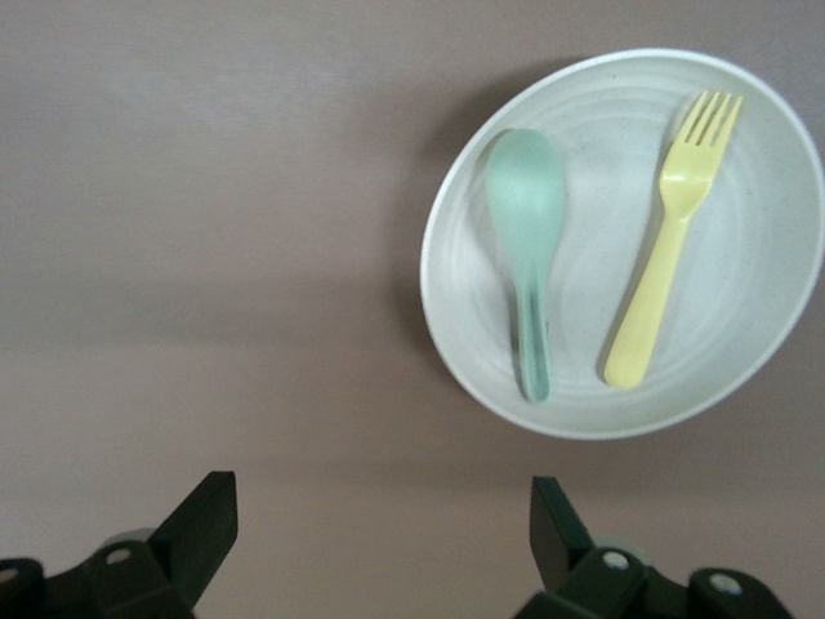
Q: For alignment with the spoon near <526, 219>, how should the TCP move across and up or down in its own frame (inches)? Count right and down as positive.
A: 3, -4
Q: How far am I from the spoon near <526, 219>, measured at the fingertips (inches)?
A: 6
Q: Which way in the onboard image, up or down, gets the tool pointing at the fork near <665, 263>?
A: up
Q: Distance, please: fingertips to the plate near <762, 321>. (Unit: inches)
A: 9
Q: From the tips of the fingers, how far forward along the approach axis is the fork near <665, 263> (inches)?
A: 4
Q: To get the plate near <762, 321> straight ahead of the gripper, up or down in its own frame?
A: up
